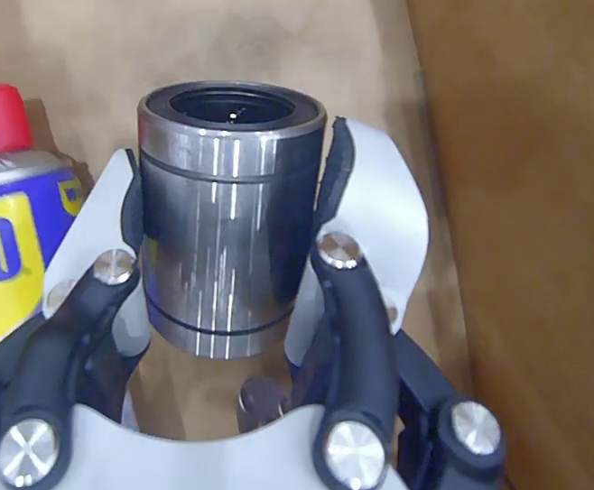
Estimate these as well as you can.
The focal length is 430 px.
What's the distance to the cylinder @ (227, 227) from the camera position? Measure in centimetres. 10.4
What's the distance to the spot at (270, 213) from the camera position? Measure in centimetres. 10.4
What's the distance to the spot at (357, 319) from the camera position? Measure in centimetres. 8.0
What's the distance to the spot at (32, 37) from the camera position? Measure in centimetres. 17.2
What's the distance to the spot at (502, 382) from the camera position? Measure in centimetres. 19.3
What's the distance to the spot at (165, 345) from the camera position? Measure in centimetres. 21.6
